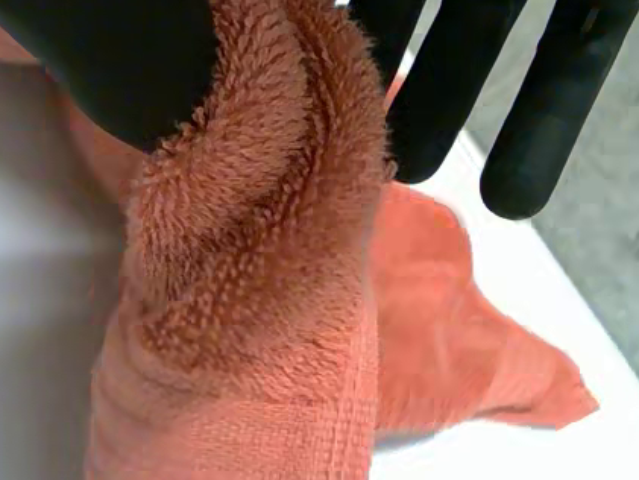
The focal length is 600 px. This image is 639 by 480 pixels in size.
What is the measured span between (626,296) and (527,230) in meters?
0.103

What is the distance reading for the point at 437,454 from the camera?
9.48 inches

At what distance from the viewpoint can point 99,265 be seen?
0.175 meters

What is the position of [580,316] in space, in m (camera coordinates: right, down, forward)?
(0.218, 0.064, 0.500)

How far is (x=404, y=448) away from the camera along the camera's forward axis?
23.0cm

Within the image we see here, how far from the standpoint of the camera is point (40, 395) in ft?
0.481

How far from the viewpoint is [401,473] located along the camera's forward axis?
0.723 feet

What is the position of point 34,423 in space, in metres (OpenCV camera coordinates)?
(-0.066, 0.042, 0.143)

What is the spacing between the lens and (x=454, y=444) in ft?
0.827

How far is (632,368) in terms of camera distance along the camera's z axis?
0.524 meters

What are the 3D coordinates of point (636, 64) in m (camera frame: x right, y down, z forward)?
(0.280, -0.154, 0.509)

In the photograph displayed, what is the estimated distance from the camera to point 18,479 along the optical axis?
136mm

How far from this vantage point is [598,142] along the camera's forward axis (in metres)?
0.534
